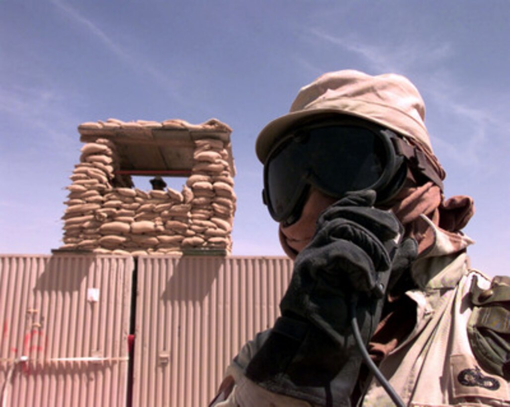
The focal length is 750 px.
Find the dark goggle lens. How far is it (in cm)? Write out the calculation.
Pixel: (323, 165)
Edges: (265, 185), (384, 144)
Apparent size = sqrt((384 - 265)**2 + (185 - 144)**2) = 126 px
True size ~ 17.8 cm
Distance = focal length * true size / apparent size = 750 * 17.8 / 126 = 106.0 cm
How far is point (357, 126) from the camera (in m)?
1.056
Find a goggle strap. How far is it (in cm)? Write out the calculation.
Pixel: (417, 161)
Edges: (394, 137), (443, 187)
Apparent size = sqrt((443 - 394)**2 + (187 - 137)**2) = 70 px
True size ~ 9.9 cm
Distance = focal length * true size / apparent size = 750 * 9.9 / 70 = 106.1 cm
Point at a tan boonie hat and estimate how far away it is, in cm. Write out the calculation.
Pixel: (356, 102)
Edges: (260, 132), (422, 102)
Apparent size = sqrt((422 - 260)**2 + (132 - 102)**2) = 165 px
True size ~ 24.2 cm
Distance = focal length * true size / apparent size = 750 * 24.2 / 165 = 110.0 cm
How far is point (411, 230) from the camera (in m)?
1.039
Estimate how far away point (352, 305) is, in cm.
92.4
